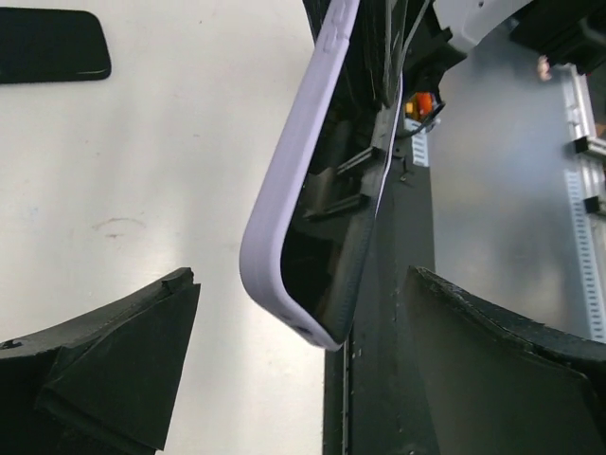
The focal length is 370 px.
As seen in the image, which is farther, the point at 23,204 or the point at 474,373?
the point at 23,204

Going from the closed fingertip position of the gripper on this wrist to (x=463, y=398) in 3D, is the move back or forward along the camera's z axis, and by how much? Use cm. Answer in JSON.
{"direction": "back", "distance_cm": 5.1}

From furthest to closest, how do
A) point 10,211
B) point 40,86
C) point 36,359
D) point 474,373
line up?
point 40,86 → point 10,211 → point 474,373 → point 36,359

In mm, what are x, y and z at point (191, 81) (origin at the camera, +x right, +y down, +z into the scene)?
(-130, -175, 430)

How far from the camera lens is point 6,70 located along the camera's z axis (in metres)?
0.349

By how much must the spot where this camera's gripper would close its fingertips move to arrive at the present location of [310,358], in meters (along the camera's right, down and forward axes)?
(0.007, 0.121, 0.254)

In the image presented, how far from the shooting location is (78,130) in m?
0.368

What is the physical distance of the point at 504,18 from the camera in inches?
15.56

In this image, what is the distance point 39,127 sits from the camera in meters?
0.355

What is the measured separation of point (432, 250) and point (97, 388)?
48.7 centimetres

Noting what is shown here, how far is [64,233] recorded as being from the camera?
34.2cm

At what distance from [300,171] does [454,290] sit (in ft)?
0.200

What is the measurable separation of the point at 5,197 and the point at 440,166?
532 mm

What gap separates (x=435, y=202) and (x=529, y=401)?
495 millimetres

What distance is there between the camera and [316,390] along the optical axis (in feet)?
1.302

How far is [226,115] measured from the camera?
1.435ft

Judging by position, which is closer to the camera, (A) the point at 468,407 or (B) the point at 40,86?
(A) the point at 468,407

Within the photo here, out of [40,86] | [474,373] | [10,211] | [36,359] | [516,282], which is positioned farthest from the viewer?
[516,282]

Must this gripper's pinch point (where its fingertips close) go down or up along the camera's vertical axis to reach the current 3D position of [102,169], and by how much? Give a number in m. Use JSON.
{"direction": "up", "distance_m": 0.080}

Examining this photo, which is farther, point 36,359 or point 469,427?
point 469,427

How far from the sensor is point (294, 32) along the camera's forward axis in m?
0.508

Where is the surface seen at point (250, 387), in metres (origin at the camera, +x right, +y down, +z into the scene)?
(-0.053, 0.157, 0.371)

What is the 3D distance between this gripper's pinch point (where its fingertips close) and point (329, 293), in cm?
3.1

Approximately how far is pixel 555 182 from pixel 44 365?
79.1 centimetres

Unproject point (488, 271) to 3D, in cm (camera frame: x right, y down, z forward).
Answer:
(27.2, 6.0, 54.4)

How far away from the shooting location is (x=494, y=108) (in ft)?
2.124

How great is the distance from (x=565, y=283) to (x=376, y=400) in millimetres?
413
